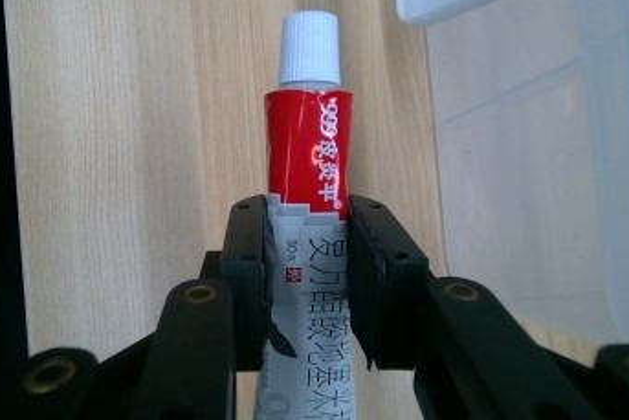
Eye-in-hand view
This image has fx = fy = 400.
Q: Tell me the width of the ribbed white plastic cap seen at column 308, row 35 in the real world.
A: My estimate is 1.4 centimetres.
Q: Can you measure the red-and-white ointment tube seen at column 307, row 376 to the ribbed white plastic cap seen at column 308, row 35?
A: Just about 8.0 centimetres.
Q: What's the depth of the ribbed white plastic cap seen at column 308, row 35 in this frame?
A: Around 9.4 centimetres.
